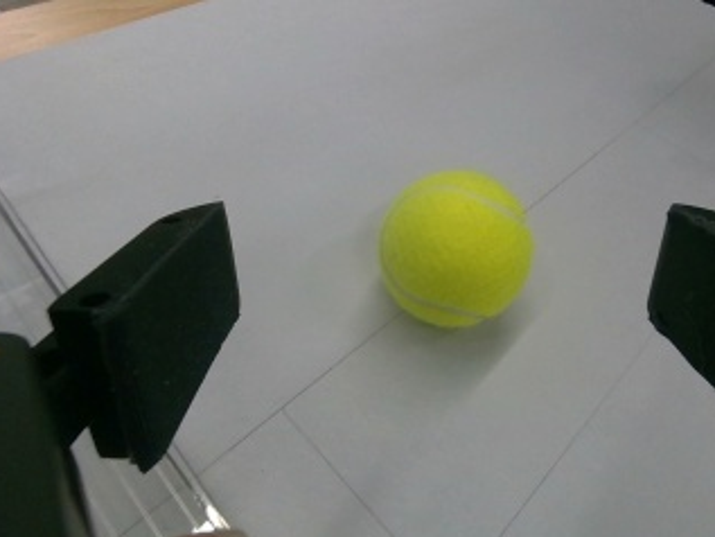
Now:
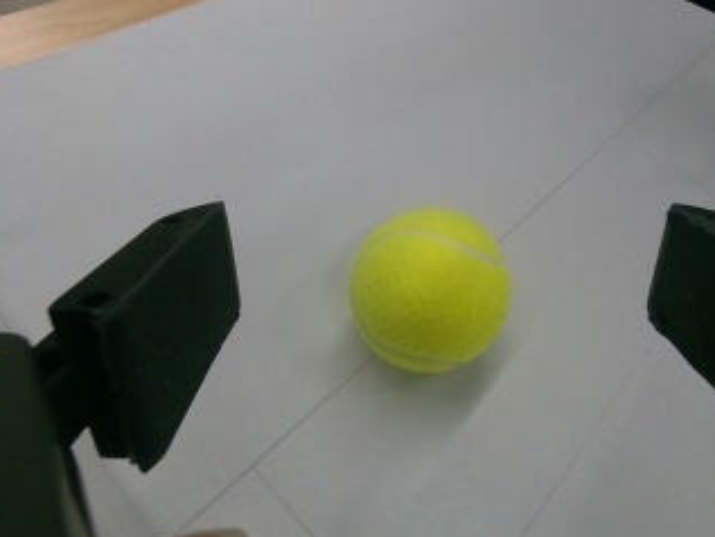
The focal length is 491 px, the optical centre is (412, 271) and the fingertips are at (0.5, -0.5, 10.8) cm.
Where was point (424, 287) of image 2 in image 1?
[452, 237]
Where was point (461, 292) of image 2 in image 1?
[487, 243]
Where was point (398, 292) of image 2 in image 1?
[427, 241]
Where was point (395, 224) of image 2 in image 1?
[422, 184]
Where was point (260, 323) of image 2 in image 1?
[285, 286]
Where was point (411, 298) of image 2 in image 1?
[439, 248]
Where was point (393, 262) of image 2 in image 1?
[423, 214]
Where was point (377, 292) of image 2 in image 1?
[407, 242]
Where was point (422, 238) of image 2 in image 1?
[451, 192]
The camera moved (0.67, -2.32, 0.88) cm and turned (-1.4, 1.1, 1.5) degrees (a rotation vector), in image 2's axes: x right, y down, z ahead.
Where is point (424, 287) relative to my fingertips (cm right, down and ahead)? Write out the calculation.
Same point in image 1: (452, 237)
Lens distortion: small
With the camera's turn undone = (452, 237) rotated by (1.4, -1.1, -1.5) degrees = (442, 224)
Disparity in y = 224 - 287 = -63 px
Pixels from centre = 224 - 271 = -47 px
Depth = (focal length * move down - pixels from centre * move ahead) / disparity = (491 * (-2.32) - (-47) * 0.88) / (-63) = (-1139.12 - (-41.36)) / (-63) = -1097.76 / (-63) = 17.4 cm
Right of the camera = (x - centre x) * depth / focal length = (424 - 412) * 17.4 / 491 = 0.4 cm
Down from the camera = (y - centre y) * depth / focal length = (287 - 271) * 17.4 / 491 = 0.6 cm
From the fingertips = (right, down, depth) - fingertips = (0.4, 0.6, 17.4) - (0.5, -0.5, 10.8) = (-0.1, 1.1, 6.6) cm
Between the fingers? no
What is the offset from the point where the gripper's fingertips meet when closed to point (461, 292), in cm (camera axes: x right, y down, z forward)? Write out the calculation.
Same point in image 1: (487, 243)
Lens distortion: small
With the camera's turn undone = (487, 243) rotated by (1.4, -1.1, -1.5) degrees = (477, 229)
Disparity in y = 229 - 292 = -63 px
Pixels from centre = 229 - 271 = -42 px
Depth = (focal length * move down - pixels from centre * move ahead) / disparity = (491 * (-2.32) - (-42) * 0.88) / (-63) = (-1139.12 - (-36.96)) / (-63) = -1102.16 / (-63) = 17.5 cm
Right of the camera = (x - centre x) * depth / focal length = (461 - 412) * 17.5 / 491 = 1.7 cm
Down from the camera = (y - centre y) * depth / focal length = (292 - 271) * 17.5 / 491 = 0.7 cm
From the fingertips = (right, down, depth) - fingertips = (1.7, 0.7, 17.5) - (0.5, -0.5, 10.8) = (1.2, 1.2, 6.7) cm
Between the fingers? no
